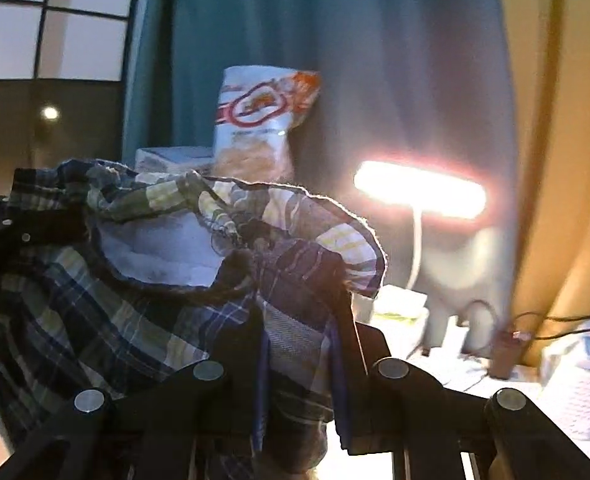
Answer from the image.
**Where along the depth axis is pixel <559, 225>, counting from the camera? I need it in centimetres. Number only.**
41.8

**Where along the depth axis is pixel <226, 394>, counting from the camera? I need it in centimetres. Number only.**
7.7

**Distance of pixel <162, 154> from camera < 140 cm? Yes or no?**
yes

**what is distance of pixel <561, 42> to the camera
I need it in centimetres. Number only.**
33.5

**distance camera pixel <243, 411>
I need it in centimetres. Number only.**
7.3

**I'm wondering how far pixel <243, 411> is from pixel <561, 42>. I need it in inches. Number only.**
19.9

